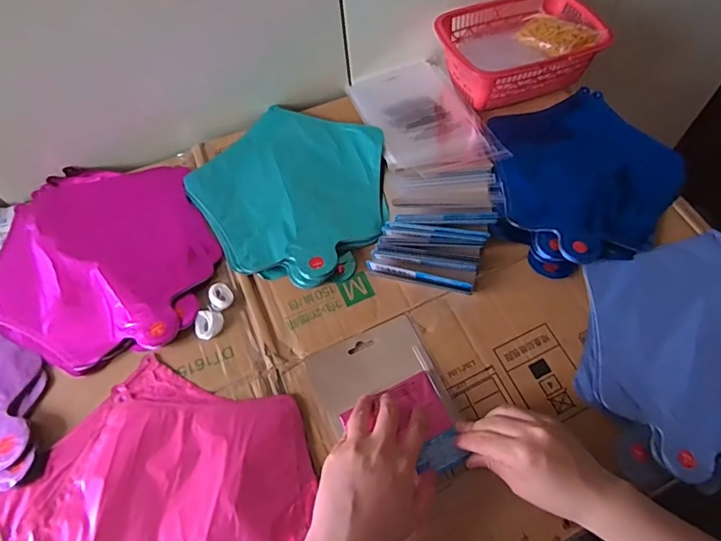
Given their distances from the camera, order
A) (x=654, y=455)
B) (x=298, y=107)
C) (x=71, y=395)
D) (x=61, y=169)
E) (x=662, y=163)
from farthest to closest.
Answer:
(x=298, y=107), (x=61, y=169), (x=662, y=163), (x=71, y=395), (x=654, y=455)

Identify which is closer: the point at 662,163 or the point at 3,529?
the point at 3,529

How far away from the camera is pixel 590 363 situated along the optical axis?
0.468 meters

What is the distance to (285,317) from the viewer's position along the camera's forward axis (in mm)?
514

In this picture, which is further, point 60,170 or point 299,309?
point 60,170

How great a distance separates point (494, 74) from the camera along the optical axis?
56.9 cm

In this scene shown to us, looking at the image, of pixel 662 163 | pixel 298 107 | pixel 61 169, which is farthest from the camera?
pixel 298 107

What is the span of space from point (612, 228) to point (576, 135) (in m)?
0.150

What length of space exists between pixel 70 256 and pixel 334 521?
41.4cm

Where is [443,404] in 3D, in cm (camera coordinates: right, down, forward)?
(8.2, 12.9, 45.7)

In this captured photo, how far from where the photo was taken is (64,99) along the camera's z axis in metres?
0.570

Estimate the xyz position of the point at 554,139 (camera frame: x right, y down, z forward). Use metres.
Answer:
(0.254, -0.171, 0.594)

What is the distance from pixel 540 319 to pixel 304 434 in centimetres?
26.6

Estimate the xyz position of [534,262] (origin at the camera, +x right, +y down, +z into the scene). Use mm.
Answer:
(196, -10, 519)

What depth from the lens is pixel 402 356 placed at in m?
0.484

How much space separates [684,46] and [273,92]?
0.983 meters

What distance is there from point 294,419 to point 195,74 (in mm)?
462

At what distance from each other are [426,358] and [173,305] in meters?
0.269

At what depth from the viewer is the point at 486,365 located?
1.566 ft

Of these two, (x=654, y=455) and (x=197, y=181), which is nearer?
(x=654, y=455)

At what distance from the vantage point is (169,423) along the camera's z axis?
461 mm

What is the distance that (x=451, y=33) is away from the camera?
2.109ft

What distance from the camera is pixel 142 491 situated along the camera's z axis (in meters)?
0.434
